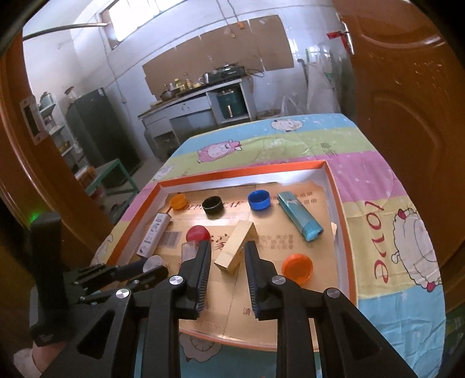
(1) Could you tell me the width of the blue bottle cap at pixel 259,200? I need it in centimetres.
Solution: Close to 2.9 centimetres.
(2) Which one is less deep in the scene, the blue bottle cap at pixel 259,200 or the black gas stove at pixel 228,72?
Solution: The blue bottle cap.
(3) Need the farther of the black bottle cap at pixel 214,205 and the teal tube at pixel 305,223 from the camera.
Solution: The farther one is the black bottle cap.
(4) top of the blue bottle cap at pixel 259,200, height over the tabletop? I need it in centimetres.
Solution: Its top is 1.8 centimetres up.
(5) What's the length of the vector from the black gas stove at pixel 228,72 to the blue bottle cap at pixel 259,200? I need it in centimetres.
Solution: Estimated: 146.1 centimetres.
